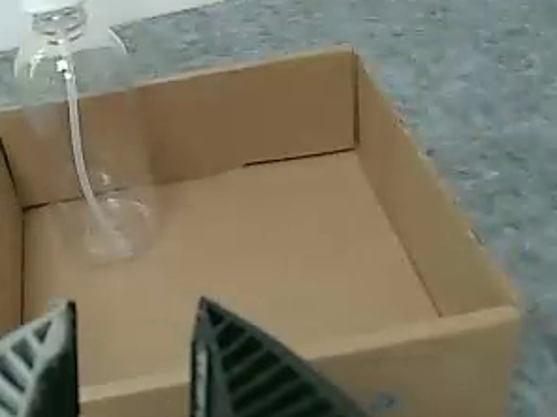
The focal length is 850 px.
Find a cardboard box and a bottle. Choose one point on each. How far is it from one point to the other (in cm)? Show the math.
Cardboard box: pixel (311, 220), depth ≈ 36.1 cm
Bottle: pixel (74, 72), depth ≈ 31.4 cm
Offset in the image plane ≈ 11.2 cm
Depth offset = 36.1 - 31.4 = 4.7 cm
Distance = √(offset in the image plane² + depth offset²) = √(11.2² + 4.7²) = 12.1 cm
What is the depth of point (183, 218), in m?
0.374
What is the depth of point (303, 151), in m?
0.391
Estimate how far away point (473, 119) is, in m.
0.412
